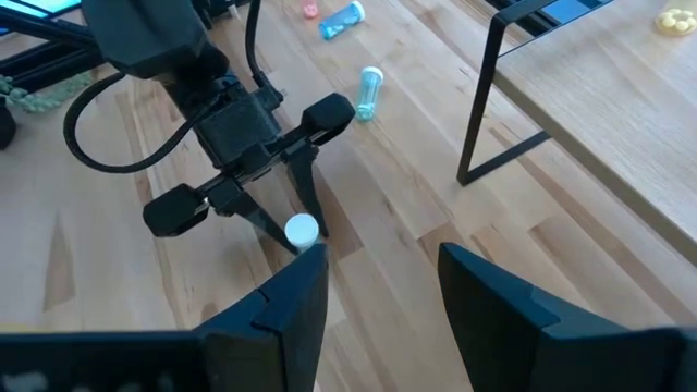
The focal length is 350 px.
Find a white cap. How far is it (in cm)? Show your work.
Position in the image: (301, 229)
Edges: (288, 240), (316, 221)
Span in the image = √((316 - 288)² + (240 - 221)²) = 34 px
Actual span ≈ 2.6 cm
Distance from the camera = focal length · actual span / span in the image = 350 · 2.6 / 34 = 26.8 cm
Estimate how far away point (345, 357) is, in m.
0.286
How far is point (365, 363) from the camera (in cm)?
28.3
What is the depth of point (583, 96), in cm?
20.7
